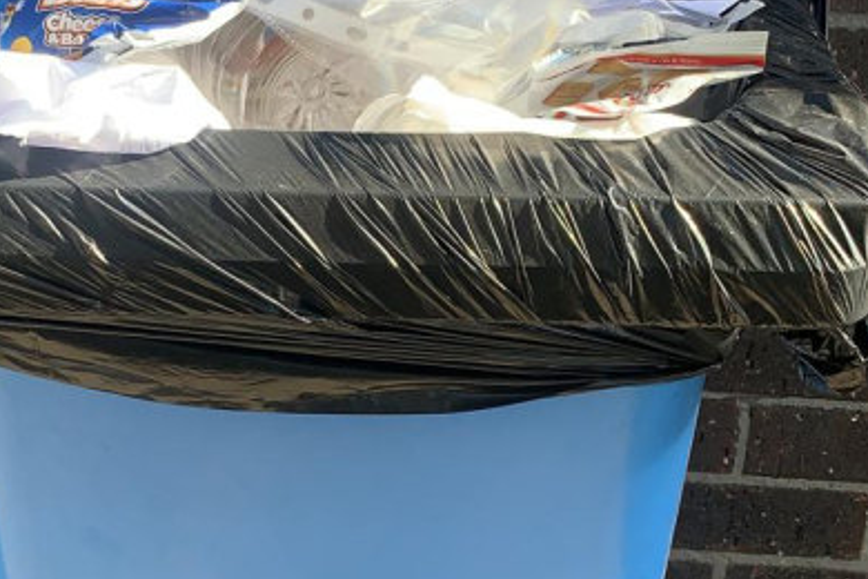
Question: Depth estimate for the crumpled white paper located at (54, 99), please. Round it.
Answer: About 108 cm.

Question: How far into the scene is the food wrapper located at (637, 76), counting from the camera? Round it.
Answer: It's about 114 cm away.

